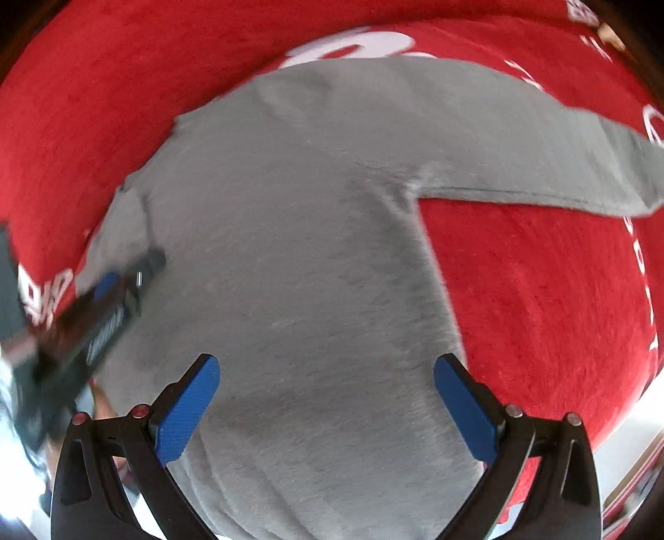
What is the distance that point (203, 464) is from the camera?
0.17m

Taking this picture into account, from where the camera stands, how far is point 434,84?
16.8cm

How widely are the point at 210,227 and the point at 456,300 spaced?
0.20m

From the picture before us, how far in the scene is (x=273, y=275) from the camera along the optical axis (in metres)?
0.18

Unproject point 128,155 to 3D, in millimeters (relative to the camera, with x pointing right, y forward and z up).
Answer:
(-277, 250, 184)

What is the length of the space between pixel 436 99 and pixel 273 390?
270mm

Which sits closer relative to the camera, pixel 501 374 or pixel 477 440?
pixel 477 440

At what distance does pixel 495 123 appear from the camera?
15.0cm

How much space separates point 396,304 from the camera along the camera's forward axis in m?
0.16

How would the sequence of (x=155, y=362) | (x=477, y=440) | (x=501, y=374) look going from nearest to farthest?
(x=477, y=440) → (x=501, y=374) → (x=155, y=362)

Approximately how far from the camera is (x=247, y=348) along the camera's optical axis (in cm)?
17.5

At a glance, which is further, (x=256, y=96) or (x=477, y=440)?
(x=256, y=96)

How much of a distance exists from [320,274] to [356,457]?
12.7 cm

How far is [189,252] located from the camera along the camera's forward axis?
0.21 m

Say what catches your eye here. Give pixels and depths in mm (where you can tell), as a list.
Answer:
- bright floor strip (639, 436)
- sweater (291, 249): 179 mm

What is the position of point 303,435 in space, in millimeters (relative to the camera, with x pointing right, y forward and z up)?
(-14, 152, -101)

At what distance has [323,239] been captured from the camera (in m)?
0.17

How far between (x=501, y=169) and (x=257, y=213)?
0.640 feet
